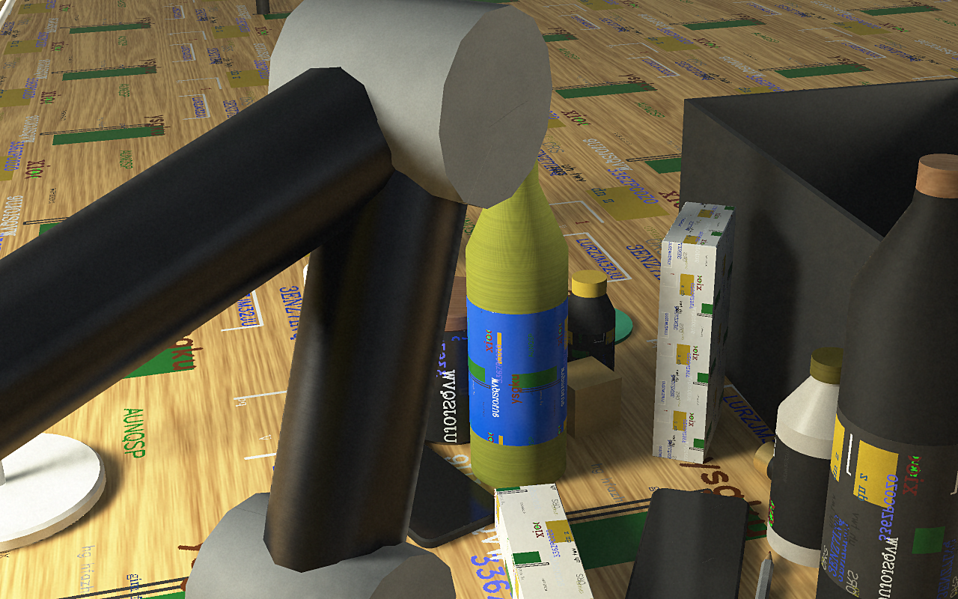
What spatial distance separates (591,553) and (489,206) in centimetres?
40.6

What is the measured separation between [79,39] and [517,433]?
5.979 feet

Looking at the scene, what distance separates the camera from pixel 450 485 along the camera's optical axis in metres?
0.959

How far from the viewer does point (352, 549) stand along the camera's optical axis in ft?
1.864

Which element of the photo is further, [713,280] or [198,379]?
[198,379]

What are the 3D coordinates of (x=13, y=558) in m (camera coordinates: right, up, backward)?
(-0.334, -0.186, -0.898)

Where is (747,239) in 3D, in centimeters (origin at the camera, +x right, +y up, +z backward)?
(22.5, 5.0, -105.0)

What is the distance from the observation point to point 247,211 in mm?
512

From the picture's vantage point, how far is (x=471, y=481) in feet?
3.164

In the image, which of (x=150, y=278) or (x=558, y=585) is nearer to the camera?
(x=150, y=278)

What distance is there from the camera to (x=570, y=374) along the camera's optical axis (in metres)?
1.042

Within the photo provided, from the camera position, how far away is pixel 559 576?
2.661 feet

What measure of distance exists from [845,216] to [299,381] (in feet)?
1.527

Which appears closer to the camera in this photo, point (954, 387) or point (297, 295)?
point (954, 387)

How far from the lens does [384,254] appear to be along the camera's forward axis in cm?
54.9

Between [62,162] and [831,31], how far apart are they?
145.1 centimetres

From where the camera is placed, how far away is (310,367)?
0.564 metres
